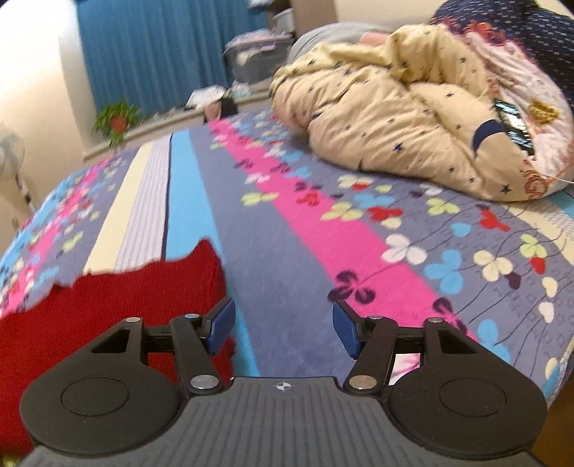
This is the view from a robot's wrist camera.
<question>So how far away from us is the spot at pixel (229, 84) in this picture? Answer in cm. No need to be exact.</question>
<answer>220</answer>
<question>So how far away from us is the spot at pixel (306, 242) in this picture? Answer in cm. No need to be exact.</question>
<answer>42</answer>
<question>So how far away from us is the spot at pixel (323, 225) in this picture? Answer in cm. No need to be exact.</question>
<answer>46</answer>
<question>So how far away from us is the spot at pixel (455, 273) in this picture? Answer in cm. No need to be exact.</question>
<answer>32</answer>
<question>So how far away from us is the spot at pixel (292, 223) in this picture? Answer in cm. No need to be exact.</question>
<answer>48</answer>
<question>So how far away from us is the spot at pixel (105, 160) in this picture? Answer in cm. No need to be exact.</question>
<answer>129</answer>
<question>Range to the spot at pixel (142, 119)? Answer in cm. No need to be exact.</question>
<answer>191</answer>
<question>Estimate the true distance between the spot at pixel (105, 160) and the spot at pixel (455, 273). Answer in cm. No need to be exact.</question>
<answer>171</answer>
